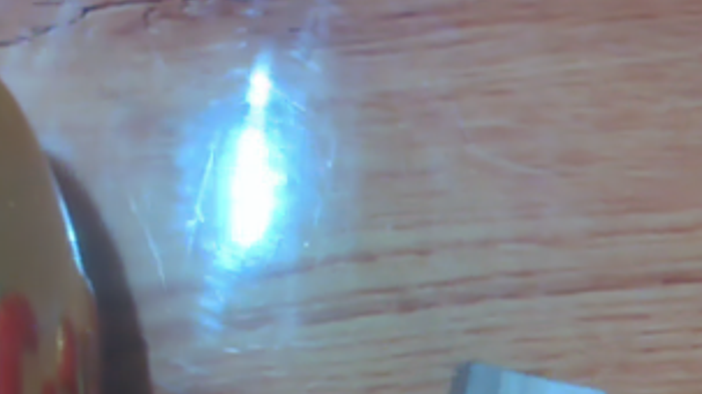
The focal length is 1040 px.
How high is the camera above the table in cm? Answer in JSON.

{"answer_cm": 23.9}

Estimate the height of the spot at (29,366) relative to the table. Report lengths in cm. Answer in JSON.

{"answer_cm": 8.1}

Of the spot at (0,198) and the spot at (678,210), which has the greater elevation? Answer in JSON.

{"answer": "spot at (0,198)"}

